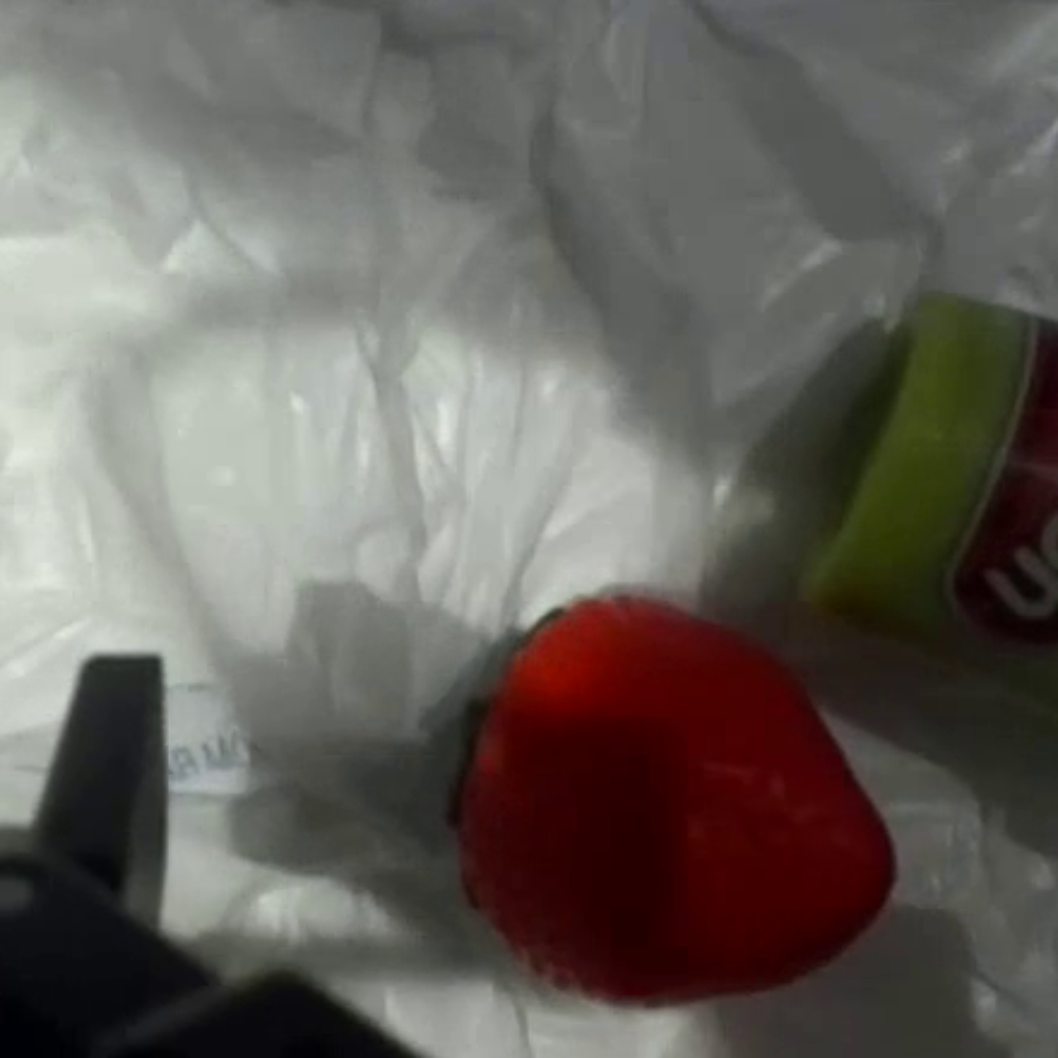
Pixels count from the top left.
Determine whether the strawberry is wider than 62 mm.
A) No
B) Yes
A
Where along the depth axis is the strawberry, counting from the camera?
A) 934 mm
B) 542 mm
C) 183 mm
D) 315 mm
C
